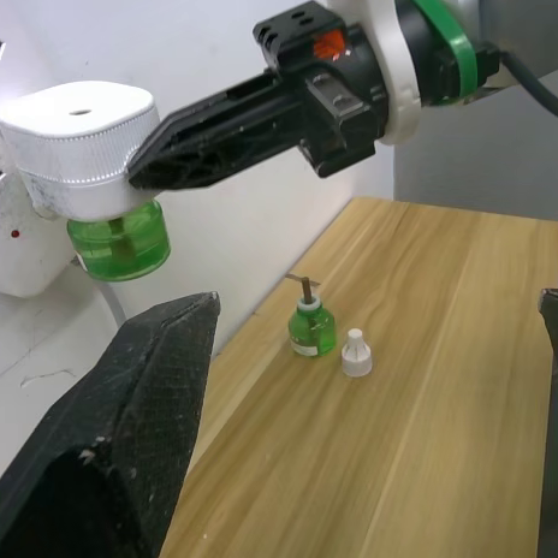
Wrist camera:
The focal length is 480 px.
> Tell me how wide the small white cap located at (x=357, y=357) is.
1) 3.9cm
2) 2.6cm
2
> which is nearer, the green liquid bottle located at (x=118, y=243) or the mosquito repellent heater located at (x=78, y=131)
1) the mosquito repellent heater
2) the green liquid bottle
1
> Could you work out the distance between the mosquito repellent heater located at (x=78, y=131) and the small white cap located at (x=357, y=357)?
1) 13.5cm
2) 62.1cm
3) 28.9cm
3
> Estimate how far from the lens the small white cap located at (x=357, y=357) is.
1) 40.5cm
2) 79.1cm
1
